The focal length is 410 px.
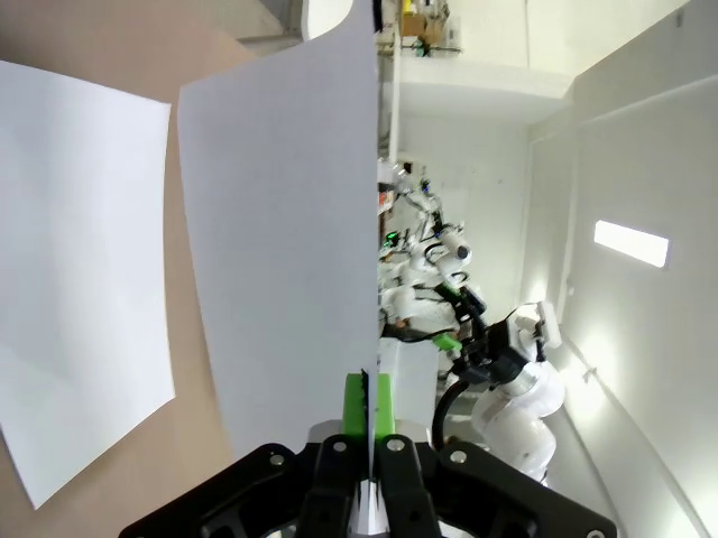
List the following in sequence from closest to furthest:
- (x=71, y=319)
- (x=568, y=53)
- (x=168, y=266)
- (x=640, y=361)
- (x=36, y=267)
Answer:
(x=36, y=267), (x=71, y=319), (x=168, y=266), (x=640, y=361), (x=568, y=53)

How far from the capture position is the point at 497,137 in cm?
456.5

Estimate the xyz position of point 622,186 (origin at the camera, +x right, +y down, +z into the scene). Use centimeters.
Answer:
(196.6, -63.3, 251.9)

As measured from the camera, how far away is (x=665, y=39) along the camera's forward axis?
1.698 m

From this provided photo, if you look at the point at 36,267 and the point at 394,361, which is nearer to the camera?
the point at 36,267

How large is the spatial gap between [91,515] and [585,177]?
12.474 feet

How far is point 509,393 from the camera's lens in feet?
1.981

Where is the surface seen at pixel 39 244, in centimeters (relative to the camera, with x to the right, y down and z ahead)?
(-20.8, -1.8, 20.7)

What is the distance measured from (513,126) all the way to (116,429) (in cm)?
508.8

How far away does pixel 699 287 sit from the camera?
1.624 m

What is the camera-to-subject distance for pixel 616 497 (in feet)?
6.771

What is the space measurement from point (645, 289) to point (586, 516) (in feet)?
9.195

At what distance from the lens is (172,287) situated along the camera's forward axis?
1.238 ft

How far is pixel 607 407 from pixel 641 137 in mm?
1952

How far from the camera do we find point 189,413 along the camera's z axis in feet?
1.369

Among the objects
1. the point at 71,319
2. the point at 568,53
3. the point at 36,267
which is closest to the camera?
the point at 36,267

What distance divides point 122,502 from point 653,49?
317.4 centimetres

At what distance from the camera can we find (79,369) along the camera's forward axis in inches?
9.82

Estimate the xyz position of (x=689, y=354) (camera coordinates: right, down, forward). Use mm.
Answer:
(1821, 455, 1653)

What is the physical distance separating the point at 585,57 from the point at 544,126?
0.959 m

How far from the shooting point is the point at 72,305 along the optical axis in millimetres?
242

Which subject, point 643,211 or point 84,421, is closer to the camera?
point 84,421

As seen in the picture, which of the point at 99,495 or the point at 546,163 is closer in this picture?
the point at 99,495
